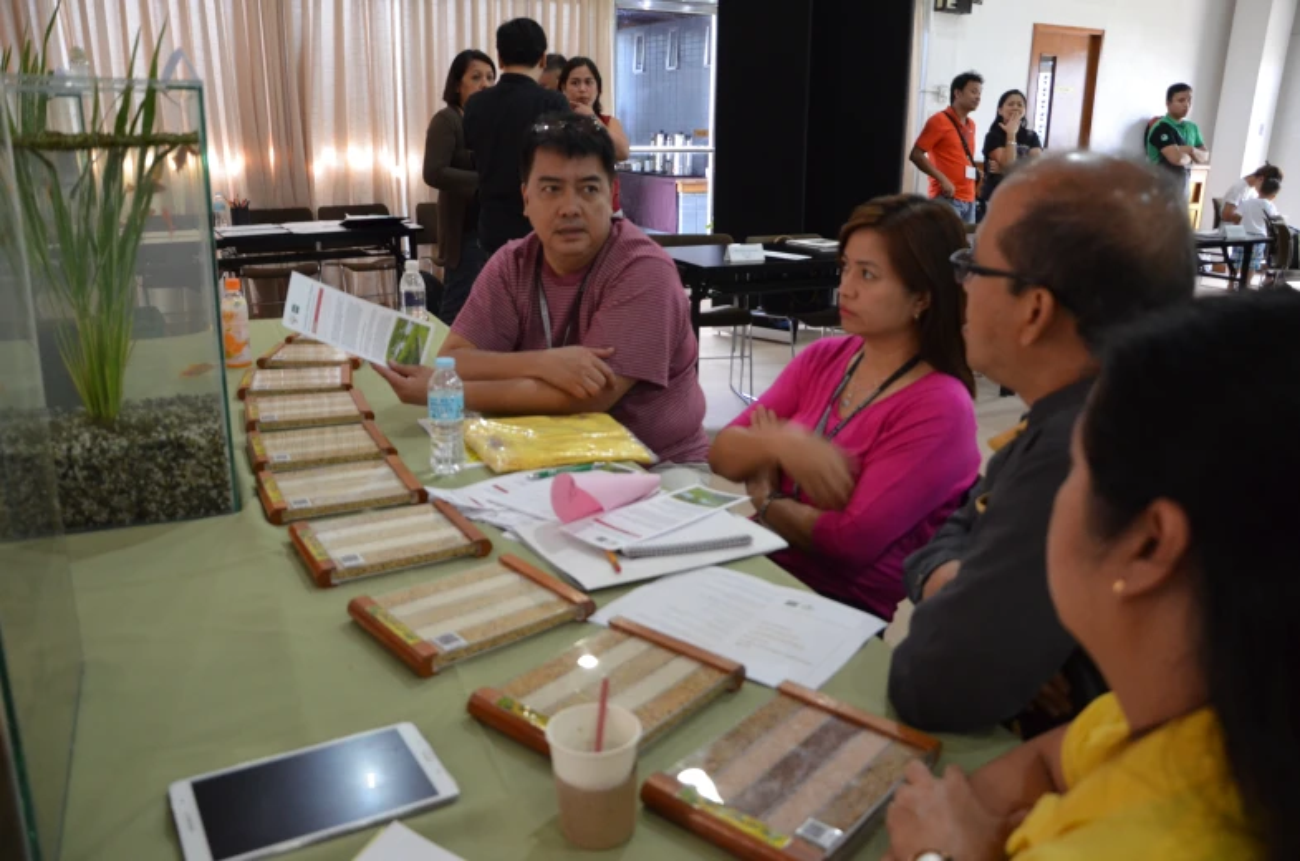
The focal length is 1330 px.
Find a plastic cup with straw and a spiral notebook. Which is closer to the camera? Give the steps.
Plastic cup with straw: at (595, 770), depth ≈ 100.6 cm
Spiral notebook: at (648, 568), depth ≈ 148.9 cm
Compare the depths: 100.6 < 148.9
Answer: plastic cup with straw
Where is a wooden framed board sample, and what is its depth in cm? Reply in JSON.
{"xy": [790, 779], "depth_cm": 109.0}
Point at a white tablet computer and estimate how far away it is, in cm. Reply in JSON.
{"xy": [308, 793], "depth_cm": 108.9}
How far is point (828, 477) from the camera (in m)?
1.82
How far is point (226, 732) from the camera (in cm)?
118.3
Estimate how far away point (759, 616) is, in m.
1.39
